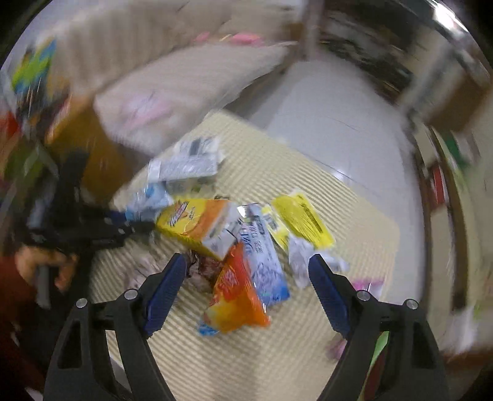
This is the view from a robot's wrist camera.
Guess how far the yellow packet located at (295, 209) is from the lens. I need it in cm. 28.7
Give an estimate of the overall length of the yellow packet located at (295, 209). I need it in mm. 102
